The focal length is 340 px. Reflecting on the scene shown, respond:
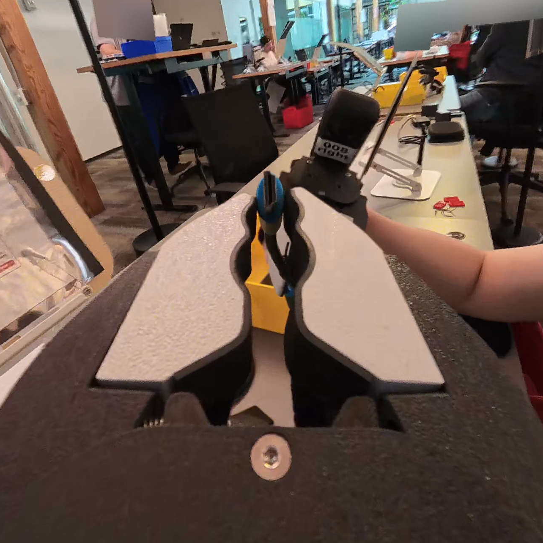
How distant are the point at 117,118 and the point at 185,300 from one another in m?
2.16

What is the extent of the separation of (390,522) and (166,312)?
0.178 ft

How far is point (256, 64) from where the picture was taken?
13.848ft

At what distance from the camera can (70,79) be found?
14.803 feet

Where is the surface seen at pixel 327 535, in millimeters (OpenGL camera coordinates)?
(7, -32, -48)

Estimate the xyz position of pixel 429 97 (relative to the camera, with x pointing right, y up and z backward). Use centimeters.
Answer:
(95.0, 106.1, -188.7)

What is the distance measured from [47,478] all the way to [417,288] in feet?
0.26

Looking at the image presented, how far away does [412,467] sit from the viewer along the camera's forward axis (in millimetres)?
54

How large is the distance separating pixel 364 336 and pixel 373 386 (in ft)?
0.04

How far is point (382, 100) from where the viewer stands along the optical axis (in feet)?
6.25

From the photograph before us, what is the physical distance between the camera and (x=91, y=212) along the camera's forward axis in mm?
3069

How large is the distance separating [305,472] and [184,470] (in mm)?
17

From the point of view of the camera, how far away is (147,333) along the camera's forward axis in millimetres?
75

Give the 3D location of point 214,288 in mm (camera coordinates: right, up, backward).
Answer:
(-14, -3, -85)

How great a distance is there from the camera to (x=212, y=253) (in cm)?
9.5

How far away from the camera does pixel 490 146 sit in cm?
182.5

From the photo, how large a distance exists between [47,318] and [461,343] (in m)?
0.49

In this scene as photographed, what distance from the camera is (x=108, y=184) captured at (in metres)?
3.82
